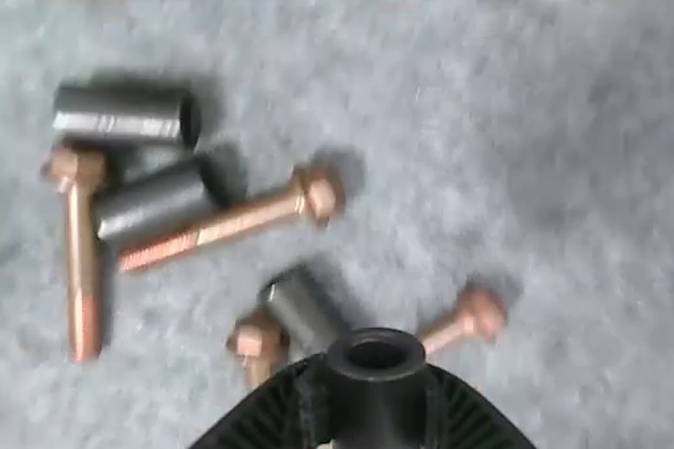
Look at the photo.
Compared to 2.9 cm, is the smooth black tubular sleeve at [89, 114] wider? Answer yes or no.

No

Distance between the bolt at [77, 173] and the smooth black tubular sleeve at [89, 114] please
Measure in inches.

0.7 in

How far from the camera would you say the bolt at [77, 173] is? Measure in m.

0.171 m

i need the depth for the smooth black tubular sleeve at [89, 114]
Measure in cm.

16.5 cm

